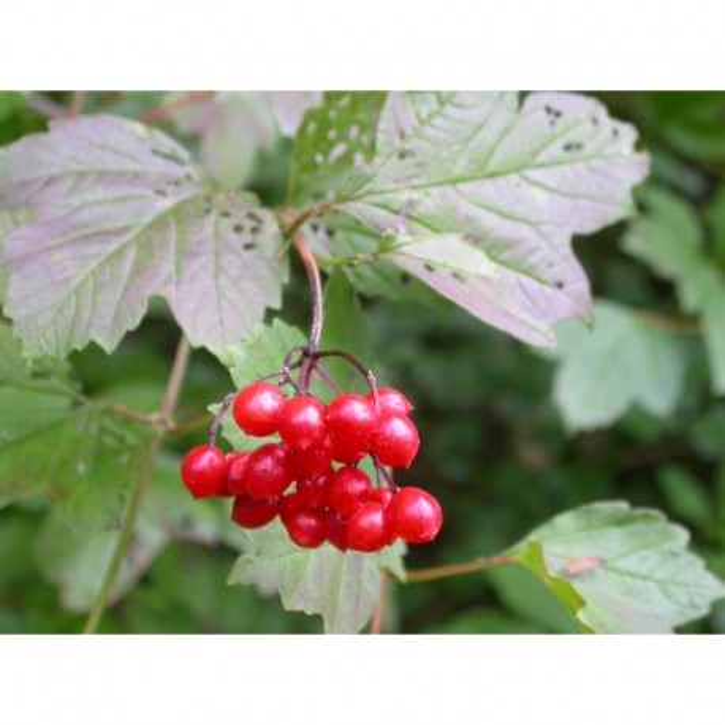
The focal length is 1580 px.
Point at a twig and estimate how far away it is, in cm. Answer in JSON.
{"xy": [140, 488], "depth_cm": 31.8}
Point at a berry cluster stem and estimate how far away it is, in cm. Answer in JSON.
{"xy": [315, 309], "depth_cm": 26.1}
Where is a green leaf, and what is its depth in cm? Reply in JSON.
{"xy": [485, 197], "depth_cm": 30.2}
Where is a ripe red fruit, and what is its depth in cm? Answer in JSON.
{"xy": [415, 515], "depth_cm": 24.4}
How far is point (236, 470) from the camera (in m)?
0.255
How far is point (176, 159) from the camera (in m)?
0.302
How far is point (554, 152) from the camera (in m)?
0.311
